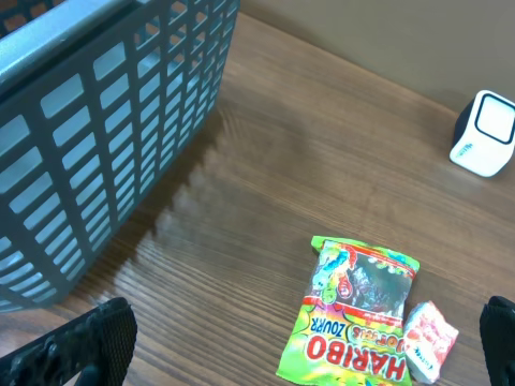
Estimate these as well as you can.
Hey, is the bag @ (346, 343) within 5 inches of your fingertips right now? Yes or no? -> No
